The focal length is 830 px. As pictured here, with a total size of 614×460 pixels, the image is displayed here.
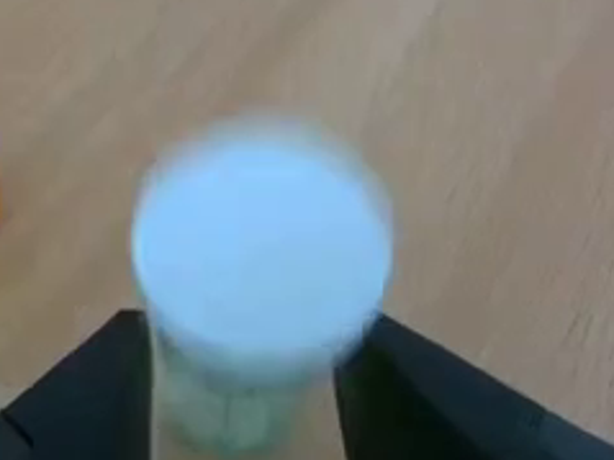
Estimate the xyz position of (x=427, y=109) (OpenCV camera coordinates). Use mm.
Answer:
(22, -23, 165)

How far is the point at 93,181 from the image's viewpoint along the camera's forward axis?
0.490 feet

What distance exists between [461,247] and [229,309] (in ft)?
0.27

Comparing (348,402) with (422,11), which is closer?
(348,402)

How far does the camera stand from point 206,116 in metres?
0.16

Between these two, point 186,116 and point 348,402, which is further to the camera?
point 186,116

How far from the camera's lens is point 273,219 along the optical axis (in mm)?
84

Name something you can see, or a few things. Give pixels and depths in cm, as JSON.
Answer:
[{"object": "small green bottle", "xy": [263, 245], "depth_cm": 8.3}]

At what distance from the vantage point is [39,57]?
0.520 ft

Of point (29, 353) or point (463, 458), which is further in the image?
point (29, 353)

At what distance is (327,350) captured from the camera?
81 millimetres

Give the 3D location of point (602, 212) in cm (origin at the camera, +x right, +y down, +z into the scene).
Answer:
(5.2, -0.3, 16.1)

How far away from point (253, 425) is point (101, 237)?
45mm

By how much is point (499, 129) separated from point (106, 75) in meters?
0.08

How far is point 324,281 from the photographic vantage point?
0.08m

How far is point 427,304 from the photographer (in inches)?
5.86

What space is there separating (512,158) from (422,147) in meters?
0.02

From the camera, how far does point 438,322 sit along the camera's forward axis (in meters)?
0.15
